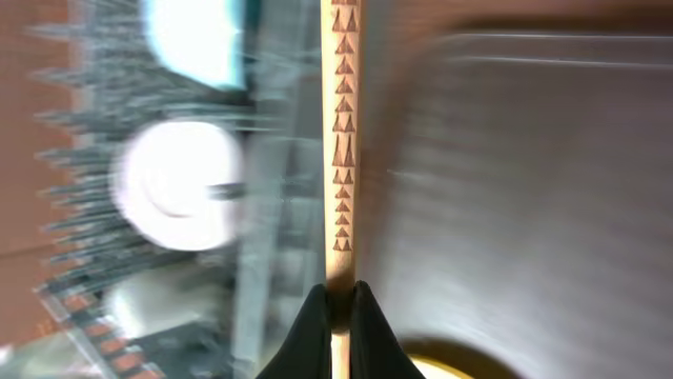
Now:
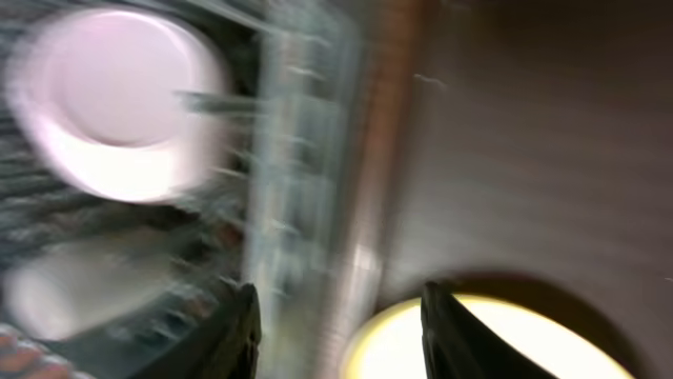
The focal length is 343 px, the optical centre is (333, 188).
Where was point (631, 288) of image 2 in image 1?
[563, 376]
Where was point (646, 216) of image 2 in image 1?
[573, 313]
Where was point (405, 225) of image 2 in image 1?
[382, 289]
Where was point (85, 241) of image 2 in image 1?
[156, 270]
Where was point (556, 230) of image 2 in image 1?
[500, 313]
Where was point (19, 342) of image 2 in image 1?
[113, 332]
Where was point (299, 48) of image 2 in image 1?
[277, 174]
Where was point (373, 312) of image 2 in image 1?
hidden
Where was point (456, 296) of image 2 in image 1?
[421, 355]
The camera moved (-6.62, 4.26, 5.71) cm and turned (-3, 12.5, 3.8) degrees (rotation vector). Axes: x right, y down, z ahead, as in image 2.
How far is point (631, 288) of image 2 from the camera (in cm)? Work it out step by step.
In image 1: (563, 376)
Lens distortion: small
Without the rotation = (563, 376) rotated by (3, -12.5, -3.8) degrees = (473, 323)
Parallax in x = 473 - 631 = -158 px
Pixels from centre = 473 - 333 = 140 px
Depth = (focal length · move right - pixels from centre · move ahead) / parallax = (343 · (-6.62) - 140 · 5.71) / (-158) = (-2270.66 - 799.4) / (-158) = -3070.06 / (-158) = 19.4 cm
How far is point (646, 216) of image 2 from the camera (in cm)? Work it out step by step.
In image 1: (573, 313)
Lens distortion: small
Without the rotation = (573, 313) rotated by (3, -12.5, -3.8) degrees = (478, 268)
Parallax in x = 478 - 646 = -168 px
Pixels from centre = 478 - 333 = 145 px
Depth = (focal length · move right - pixels from centre · move ahead) / parallax = (343 · (-6.62) - 145 · 5.71) / (-168) = (-2270.66 - 827.95) / (-168) = -3098.61 / (-168) = 18.4 cm
